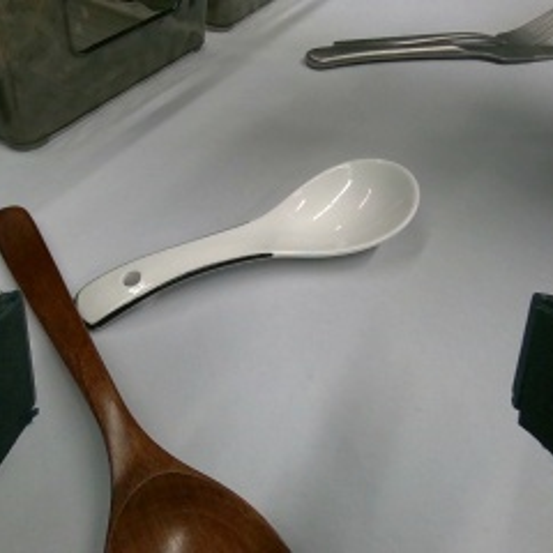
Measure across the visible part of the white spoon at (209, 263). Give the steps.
True size: about 13.4 cm
Edges: (81, 315), (415, 182)
Size in pixels = sqrt((415 - 81)^2 + (315 - 182)^2) = 360 px
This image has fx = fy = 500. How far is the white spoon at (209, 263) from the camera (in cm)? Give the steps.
Distance = focal length * true size / size in pixels = 500 * 13.4 / 360 = 18.6 cm
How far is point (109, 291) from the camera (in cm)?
16.3
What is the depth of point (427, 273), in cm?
19.5
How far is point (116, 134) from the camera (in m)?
0.237
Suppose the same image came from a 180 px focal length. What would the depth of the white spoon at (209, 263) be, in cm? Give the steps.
Distance = focal length * true size / size in pixels = 180 * 13.4 / 360 = 6.7 cm
